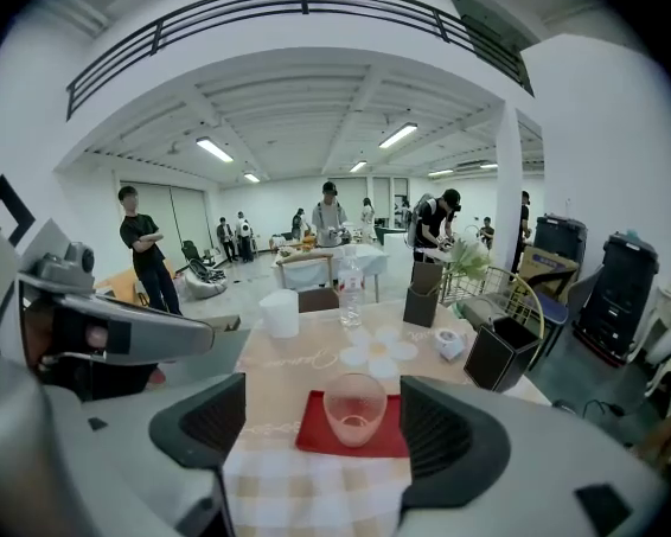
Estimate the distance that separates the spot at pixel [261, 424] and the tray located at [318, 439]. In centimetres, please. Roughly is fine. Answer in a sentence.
The distance is about 10 cm.
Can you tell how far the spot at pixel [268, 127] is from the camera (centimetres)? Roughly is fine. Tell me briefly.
Around 239 cm.
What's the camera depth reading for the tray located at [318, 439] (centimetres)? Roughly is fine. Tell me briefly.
19 cm or so.
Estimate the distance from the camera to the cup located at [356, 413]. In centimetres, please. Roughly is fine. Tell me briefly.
23 cm, roughly.
